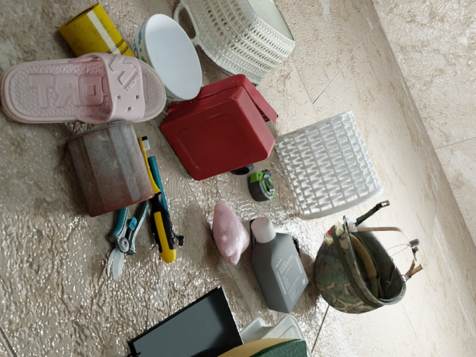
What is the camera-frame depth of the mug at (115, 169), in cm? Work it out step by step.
Edges: (98, 126), (124, 207)
Physical size across the view ≈ 11.2 cm
Apparent size = √((124 - 98)² + (207 - 126)²) = 85 px
Focal length ≈ 610 px
Distance from the camera = focal length · physical size / apparent size = 610 · 11.2 / 85 = 80.4 cm
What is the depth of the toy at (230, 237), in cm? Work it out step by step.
Edges: (214, 206), (244, 251)
Physical size across the view ≈ 9.1 cm
Apparent size = √((244 - 214)² + (251 - 206)²) = 54 px
Distance from the camera = focal length · physical size / apparent size = 610 · 9.1 / 54 = 102.8 cm
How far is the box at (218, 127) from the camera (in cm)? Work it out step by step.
Edges: (176, 156), (269, 104)
Physical size across the view ≈ 17.5 cm
Apparent size = √((269 - 176)² + (156 - 104)²) = 107 px
Distance from the camera = focal length · physical size / apparent size = 610 · 17.5 / 107 = 99.8 cm
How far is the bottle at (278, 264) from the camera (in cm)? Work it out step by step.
Edges: (263, 216), (289, 313)
Physical size across the view ≈ 17.7 cm
Apparent size = √((289 - 263)² + (313 - 216)²) = 100 px
Distance from the camera = focal length · physical size / apparent size = 610 · 17.7 / 100 = 108.0 cm
